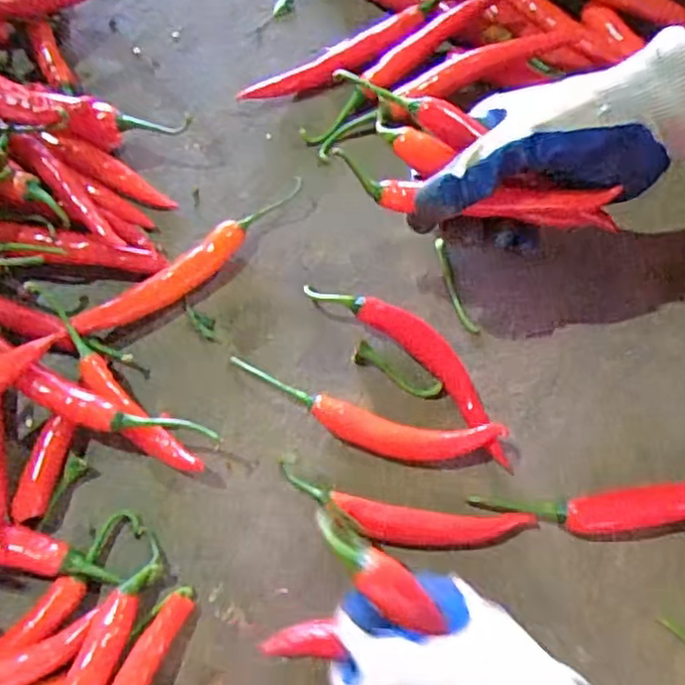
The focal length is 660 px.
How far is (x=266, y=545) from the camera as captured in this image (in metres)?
0.37

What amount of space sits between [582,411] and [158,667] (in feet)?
0.89

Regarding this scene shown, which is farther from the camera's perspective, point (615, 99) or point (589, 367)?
point (589, 367)

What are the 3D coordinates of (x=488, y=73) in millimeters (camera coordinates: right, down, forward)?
(99, -182, 448)

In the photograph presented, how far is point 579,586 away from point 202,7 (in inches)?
19.05

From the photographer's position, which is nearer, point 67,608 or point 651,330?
point 67,608

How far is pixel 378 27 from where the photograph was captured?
474mm

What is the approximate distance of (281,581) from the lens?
35.9 cm

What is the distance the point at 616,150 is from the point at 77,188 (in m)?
0.32

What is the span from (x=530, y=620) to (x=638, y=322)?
190 millimetres

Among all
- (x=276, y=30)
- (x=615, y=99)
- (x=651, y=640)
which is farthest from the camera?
(x=276, y=30)

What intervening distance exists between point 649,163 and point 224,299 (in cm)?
25.5

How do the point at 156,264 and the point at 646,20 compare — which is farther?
the point at 646,20

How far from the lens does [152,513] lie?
371 millimetres

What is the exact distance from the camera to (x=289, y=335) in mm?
413

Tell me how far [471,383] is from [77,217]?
26.6cm

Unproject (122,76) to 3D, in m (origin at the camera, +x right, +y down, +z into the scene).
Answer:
(-0.165, -0.199, 0.494)

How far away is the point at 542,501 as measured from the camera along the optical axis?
14.33 inches

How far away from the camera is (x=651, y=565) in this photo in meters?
0.35

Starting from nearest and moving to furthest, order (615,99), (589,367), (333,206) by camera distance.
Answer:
(615,99), (589,367), (333,206)

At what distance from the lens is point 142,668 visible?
0.33m

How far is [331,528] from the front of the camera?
0.30 meters

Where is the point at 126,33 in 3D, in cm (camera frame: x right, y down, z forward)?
(-16.4, -23.5, 50.1)
